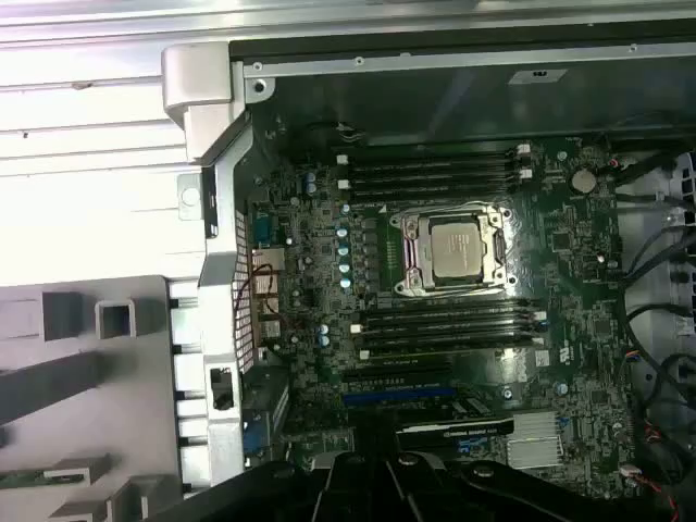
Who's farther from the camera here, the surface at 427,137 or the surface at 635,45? The surface at 427,137
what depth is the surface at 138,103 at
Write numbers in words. Thirty-eight centimetres
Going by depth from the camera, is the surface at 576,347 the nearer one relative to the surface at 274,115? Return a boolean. False
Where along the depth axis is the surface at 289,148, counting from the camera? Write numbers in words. Thirty-four centimetres
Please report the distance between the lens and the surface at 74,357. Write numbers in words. Thirty-four centimetres
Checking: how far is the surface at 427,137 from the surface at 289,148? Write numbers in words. Eleven centimetres
